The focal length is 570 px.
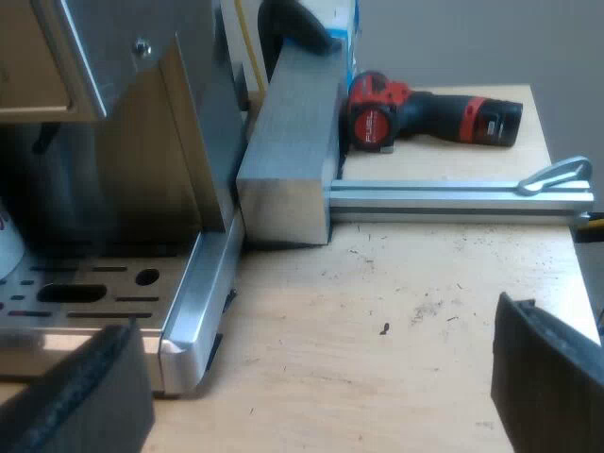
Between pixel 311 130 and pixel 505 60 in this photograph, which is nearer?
pixel 311 130

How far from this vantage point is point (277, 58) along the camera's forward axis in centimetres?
73.5

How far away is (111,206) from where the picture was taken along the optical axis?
49.1 cm

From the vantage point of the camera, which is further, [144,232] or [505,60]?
[505,60]

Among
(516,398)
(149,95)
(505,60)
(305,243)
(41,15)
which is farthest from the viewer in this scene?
(505,60)

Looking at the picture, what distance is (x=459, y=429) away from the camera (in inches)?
15.44

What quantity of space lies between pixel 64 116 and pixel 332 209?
0.957ft

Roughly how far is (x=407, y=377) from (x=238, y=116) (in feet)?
0.902

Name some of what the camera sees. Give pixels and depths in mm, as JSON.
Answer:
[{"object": "lever", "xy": [559, 173], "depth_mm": 533}]

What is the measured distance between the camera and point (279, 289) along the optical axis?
1.660 feet

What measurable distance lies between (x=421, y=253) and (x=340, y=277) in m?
0.078

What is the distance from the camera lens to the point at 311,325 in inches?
18.62

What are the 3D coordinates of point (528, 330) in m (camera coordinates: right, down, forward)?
(0.035, 0.015, 0.093)

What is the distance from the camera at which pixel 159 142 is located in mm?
445

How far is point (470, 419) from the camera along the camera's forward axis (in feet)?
1.304

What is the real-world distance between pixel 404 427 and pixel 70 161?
0.327 meters

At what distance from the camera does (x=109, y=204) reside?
490mm

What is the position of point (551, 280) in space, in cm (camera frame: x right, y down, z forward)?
(20.1, 3.7, 48.3)
